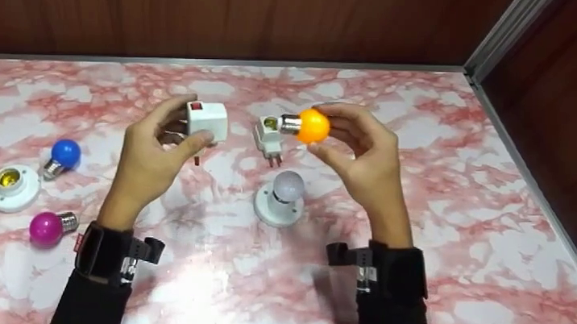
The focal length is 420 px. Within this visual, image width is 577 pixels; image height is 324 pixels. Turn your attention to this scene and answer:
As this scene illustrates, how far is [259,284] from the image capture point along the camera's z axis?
1.950ft

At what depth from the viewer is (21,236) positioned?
53.9 cm

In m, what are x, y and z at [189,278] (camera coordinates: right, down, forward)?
(-0.134, 0.159, 0.571)

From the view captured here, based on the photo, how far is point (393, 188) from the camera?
509 millimetres

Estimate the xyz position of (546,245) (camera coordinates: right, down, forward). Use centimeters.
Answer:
(39.1, 12.8, 75.9)

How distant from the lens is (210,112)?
47.9cm

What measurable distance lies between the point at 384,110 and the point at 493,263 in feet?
1.020

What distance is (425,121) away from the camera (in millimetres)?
853

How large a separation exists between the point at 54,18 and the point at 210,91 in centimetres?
31.7

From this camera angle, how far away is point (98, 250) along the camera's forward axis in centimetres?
40.8

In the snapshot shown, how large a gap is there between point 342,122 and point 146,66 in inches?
16.50

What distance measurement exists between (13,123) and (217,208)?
371 millimetres

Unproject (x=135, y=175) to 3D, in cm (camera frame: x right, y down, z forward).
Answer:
(-16.3, 1.5, 43.5)

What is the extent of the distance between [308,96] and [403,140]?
185 millimetres

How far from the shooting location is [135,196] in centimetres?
43.3

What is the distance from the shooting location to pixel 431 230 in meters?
0.720

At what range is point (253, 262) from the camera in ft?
2.001

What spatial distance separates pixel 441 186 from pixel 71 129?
2.054ft
